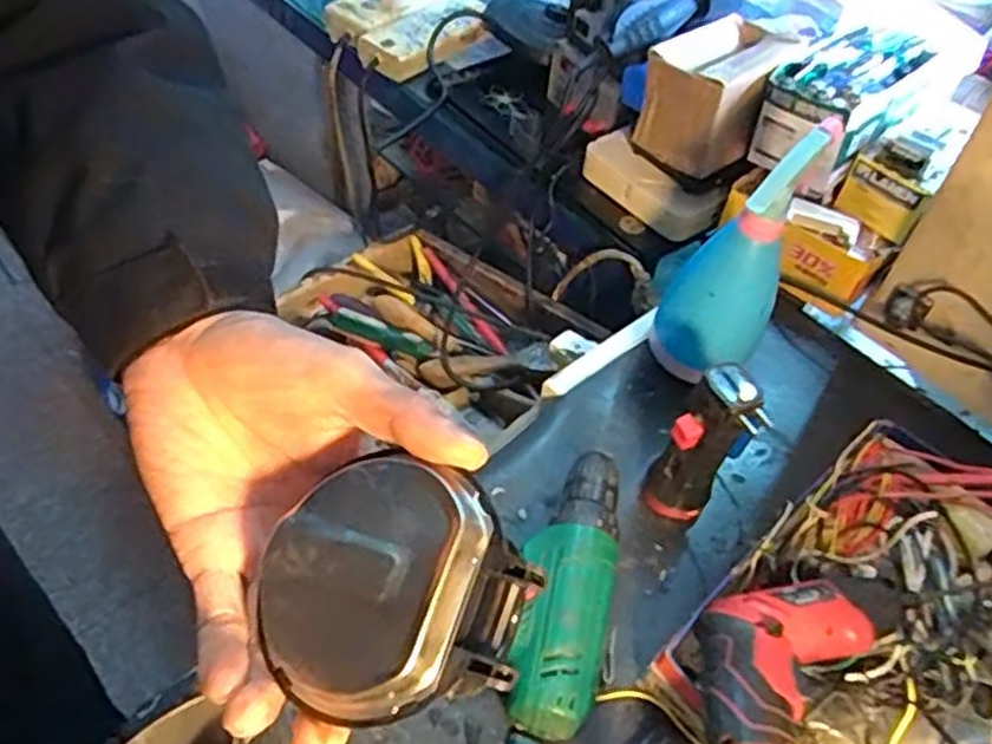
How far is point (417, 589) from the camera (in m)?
0.258
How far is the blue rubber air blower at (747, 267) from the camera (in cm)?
60.8
